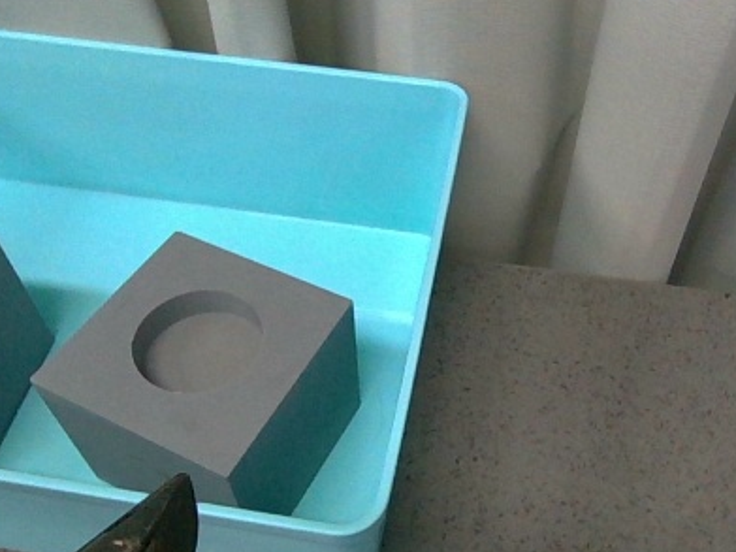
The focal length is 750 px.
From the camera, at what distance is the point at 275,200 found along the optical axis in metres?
0.45

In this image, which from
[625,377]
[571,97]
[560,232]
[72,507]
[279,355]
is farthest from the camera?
[560,232]

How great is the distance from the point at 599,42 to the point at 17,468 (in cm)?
33.8

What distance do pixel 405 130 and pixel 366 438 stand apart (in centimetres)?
15.8

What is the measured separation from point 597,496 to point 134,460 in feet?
0.66

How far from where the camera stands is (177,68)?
0.40 meters

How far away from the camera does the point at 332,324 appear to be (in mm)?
298

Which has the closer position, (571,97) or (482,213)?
(571,97)

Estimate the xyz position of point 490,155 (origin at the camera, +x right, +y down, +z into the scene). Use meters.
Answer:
(0.068, -0.066, 0.415)

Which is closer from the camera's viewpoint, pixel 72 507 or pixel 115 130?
pixel 72 507

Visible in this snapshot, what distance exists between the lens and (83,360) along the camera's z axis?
0.951 feet

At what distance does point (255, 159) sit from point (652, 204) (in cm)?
21.6

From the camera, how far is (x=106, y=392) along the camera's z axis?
11.01 inches

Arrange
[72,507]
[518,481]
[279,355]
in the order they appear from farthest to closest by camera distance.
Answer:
[518,481] → [279,355] → [72,507]

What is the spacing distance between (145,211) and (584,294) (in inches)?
10.27

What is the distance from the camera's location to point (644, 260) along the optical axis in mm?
412

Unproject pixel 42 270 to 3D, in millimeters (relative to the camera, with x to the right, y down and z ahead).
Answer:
(-180, -2, 431)

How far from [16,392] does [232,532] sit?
18.0 cm

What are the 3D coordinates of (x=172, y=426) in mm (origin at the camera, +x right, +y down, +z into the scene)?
(-69, 54, 269)

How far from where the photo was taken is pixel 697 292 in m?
0.41

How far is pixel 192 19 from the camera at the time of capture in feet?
1.32

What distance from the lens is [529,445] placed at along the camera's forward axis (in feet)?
1.14

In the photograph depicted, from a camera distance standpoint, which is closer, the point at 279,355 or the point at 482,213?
the point at 279,355
